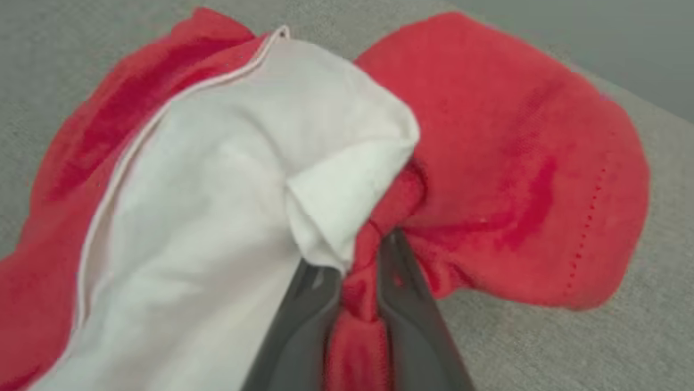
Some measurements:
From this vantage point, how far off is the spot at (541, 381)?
about 16.6 centimetres

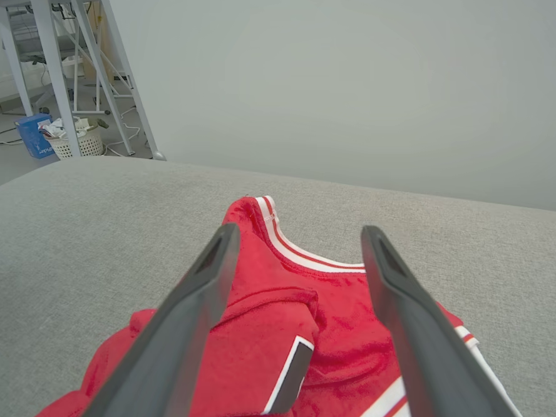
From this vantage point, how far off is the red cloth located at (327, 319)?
about 23.1 centimetres

